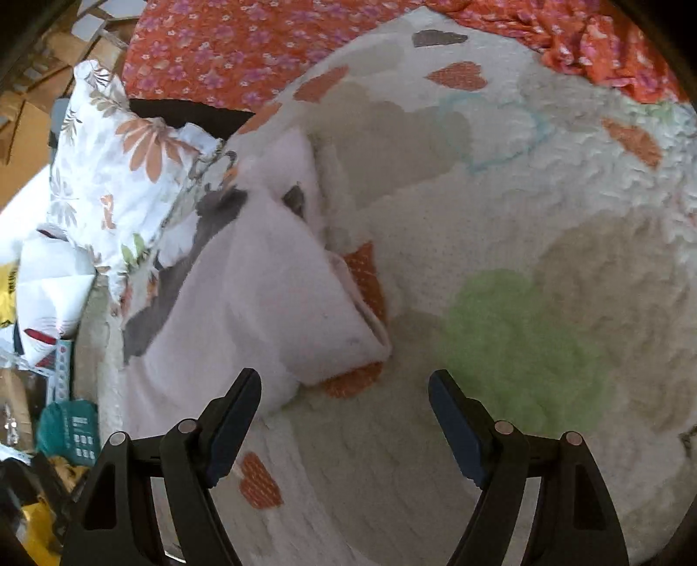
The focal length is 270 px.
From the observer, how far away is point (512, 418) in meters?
0.096

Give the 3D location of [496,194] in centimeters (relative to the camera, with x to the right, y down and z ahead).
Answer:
(9.2, -6.4, 13.5)

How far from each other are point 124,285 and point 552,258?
698 mm

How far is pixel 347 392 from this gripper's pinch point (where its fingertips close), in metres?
0.020

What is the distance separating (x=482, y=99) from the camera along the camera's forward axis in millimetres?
154

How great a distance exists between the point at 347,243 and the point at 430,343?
0.289ft

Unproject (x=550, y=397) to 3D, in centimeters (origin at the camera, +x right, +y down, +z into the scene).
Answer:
(9.4, 4.4, 8.9)

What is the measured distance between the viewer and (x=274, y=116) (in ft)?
0.976

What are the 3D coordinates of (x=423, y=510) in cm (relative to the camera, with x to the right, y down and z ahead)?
(3.9, 10.4, 9.8)

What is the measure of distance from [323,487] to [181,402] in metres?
0.137

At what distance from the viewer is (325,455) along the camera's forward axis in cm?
13.4

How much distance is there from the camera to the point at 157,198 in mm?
363

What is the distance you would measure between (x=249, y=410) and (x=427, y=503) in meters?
0.096

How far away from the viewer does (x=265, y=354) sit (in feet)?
0.468

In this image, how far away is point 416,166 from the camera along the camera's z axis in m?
0.169

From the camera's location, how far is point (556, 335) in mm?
97

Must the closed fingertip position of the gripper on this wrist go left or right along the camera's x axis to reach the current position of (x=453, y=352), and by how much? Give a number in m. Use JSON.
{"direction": "right", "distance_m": 0.052}

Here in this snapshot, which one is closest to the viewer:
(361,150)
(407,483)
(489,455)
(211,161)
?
(489,455)

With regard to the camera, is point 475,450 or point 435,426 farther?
point 435,426

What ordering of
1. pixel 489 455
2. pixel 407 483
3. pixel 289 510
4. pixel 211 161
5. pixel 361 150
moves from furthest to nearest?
pixel 211 161, pixel 361 150, pixel 289 510, pixel 407 483, pixel 489 455

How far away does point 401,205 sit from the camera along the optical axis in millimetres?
165

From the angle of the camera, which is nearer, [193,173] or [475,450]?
[475,450]

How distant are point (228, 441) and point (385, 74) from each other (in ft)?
1.090

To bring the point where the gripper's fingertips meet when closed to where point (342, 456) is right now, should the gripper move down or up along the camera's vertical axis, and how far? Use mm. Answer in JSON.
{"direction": "down", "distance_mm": 50}

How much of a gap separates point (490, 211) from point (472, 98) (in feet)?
0.402

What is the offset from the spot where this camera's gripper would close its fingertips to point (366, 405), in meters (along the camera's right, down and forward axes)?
(0.011, 0.020, 0.005)

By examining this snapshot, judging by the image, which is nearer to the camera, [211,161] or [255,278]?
[255,278]
